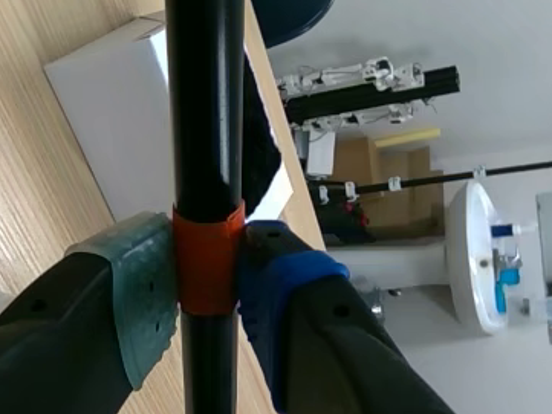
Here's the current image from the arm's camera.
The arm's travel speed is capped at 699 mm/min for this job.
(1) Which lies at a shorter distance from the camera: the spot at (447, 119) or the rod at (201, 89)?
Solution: The rod at (201, 89)
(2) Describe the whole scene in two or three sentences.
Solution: A gripper with dark fingers, one with a green pad and one with a blue pad, is positioned around a black pole with an orange-red band. Behind it is a light wood-grain surface with a white box-like object on it. The view is turned sideways, and a white pedestal sink, cardboard and some white and black equipment can be seen in the background.
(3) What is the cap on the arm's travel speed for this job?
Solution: The arm's travel speed is capped at 699 mm/min.
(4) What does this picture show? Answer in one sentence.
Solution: It shows a gripper's two fingers at a banded black pole in a room with a wood-grain surface and a white sink.
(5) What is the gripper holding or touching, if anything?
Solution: A black pole, at its orange-red band.
